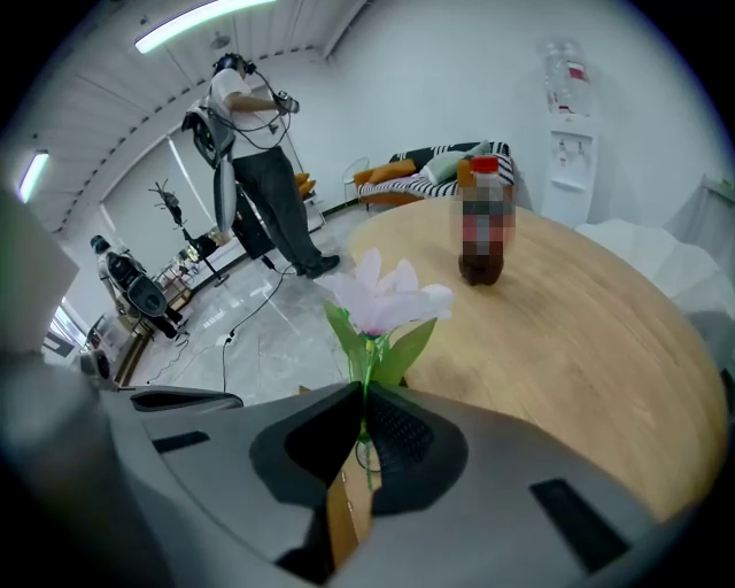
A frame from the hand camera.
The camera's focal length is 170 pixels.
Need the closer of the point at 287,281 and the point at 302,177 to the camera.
the point at 287,281
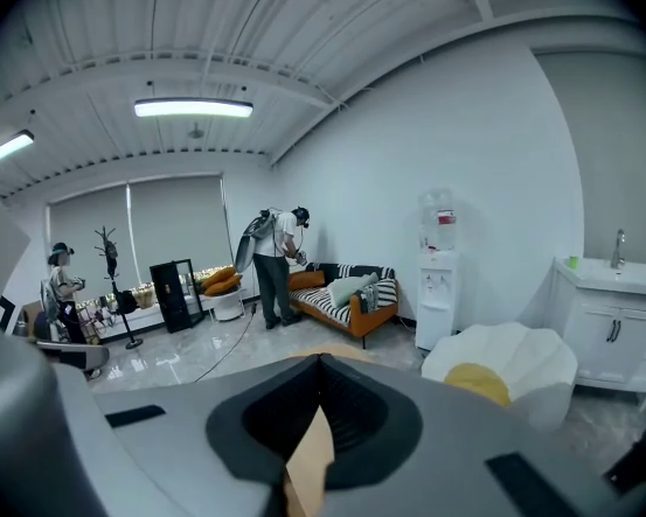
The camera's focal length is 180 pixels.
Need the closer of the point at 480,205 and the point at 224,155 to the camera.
the point at 480,205
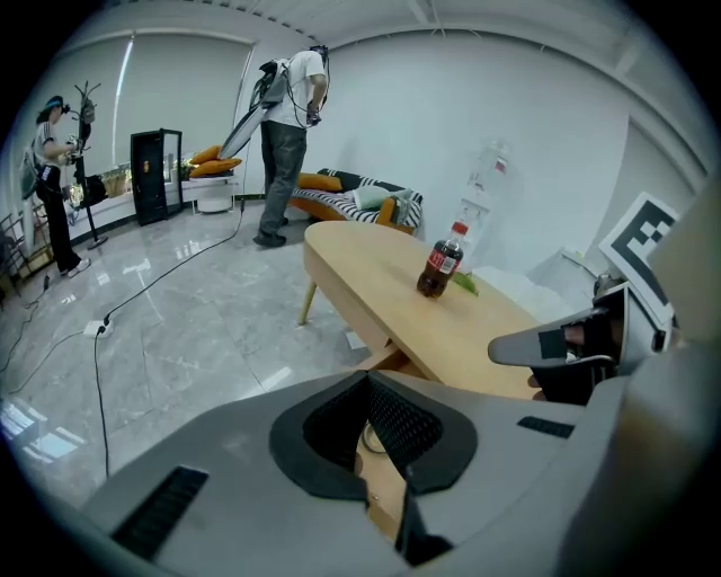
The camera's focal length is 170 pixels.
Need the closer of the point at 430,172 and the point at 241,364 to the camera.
the point at 241,364
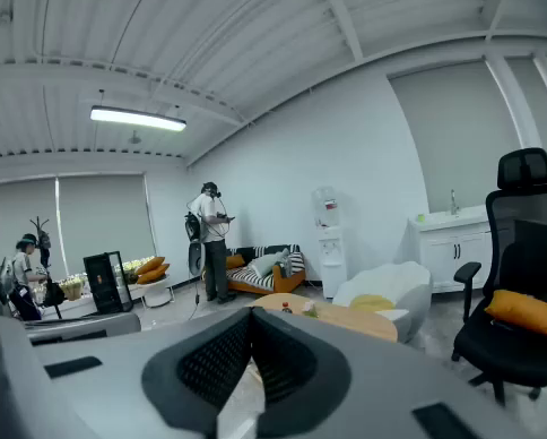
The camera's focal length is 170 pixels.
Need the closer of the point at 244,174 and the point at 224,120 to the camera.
the point at 224,120
